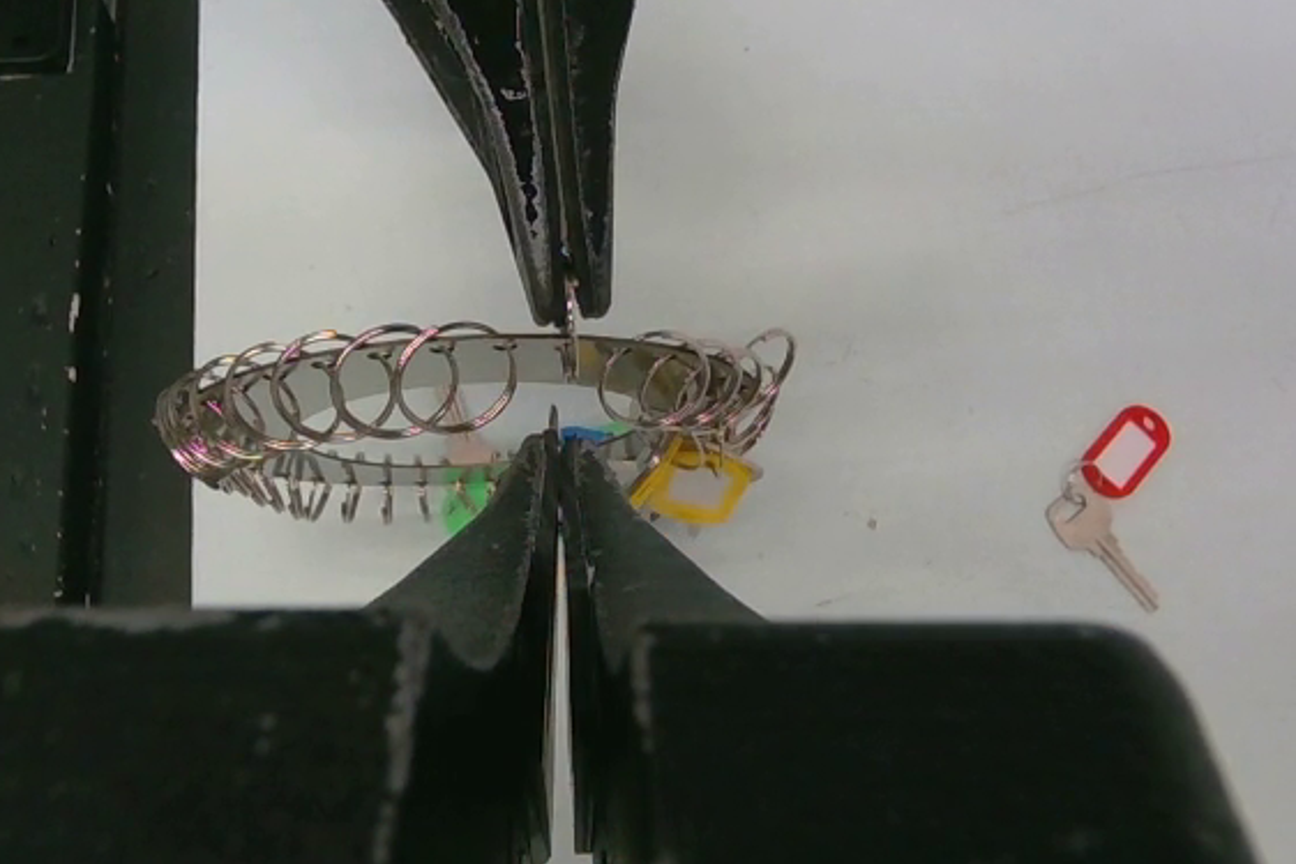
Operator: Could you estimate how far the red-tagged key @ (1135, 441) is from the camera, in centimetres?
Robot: 37 cm
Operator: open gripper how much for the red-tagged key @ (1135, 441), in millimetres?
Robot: 23 mm
